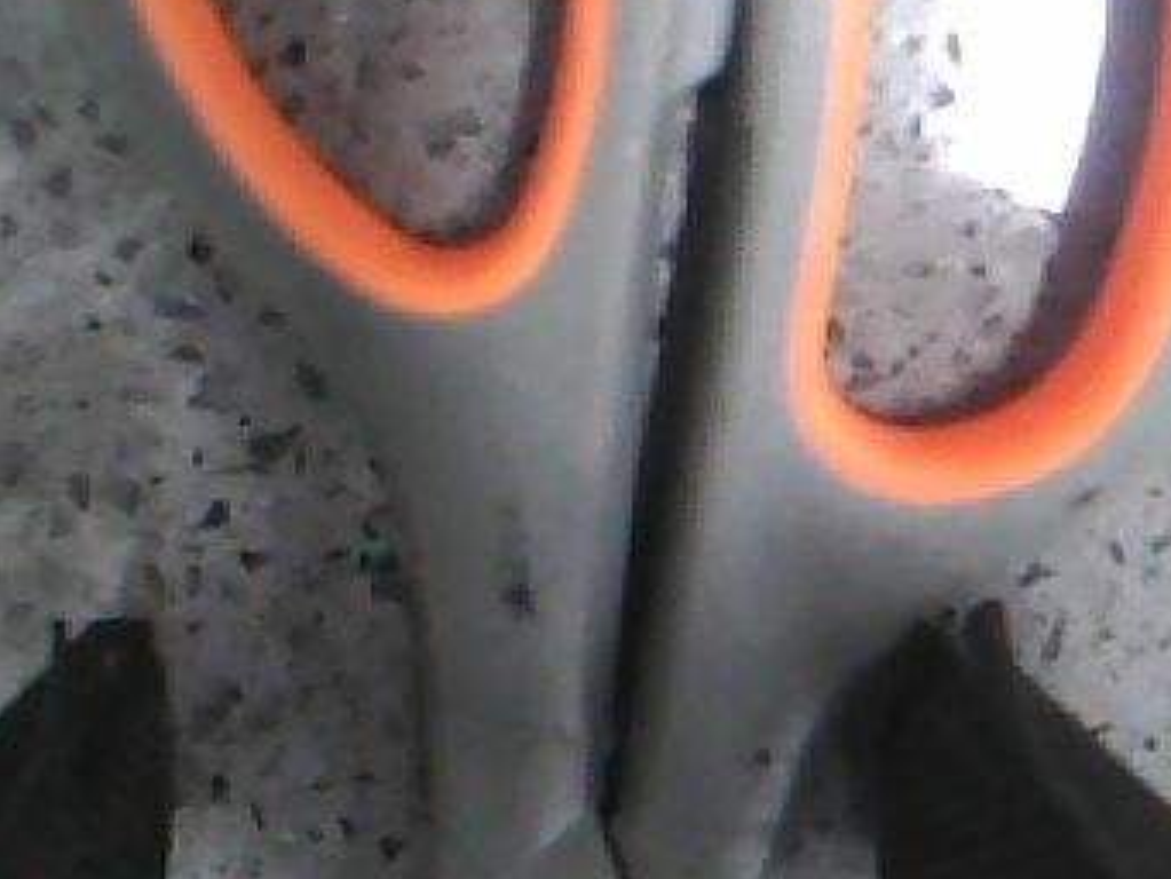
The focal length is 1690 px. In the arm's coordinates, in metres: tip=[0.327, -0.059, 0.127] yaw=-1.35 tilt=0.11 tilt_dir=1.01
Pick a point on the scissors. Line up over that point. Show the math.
Scissors: at (671, 540)
Spot straight below the gripper: (537, 733)
Offset right in the picture ≈ 0.008 m
Offset up in the picture ≈ 0.015 m
Picture right, in the arm's axes = (cos(yaw), sin(yaw)) = (cos(-1.35), sin(-1.35)) = (0.219, -0.976)
Picture up, in the arm's axes = (-sin(yaw), cos(yaw)) = (0.976, 0.219)
Move = offset right × picture right + offset up × picture up = 0.008 × (0.219, -0.976) + 0.015 × (0.976, 0.219) = (0.016, -0.005) m
New position = tip + move = (0.327, -0.059) + (0.016, -0.005) = (0.343, -0.064) m
Distance to move = √(0.016² + (-0.005)²) = 0.017 m
Lined up already (within 0.02 m)? 0.017 < 0.02, so yes
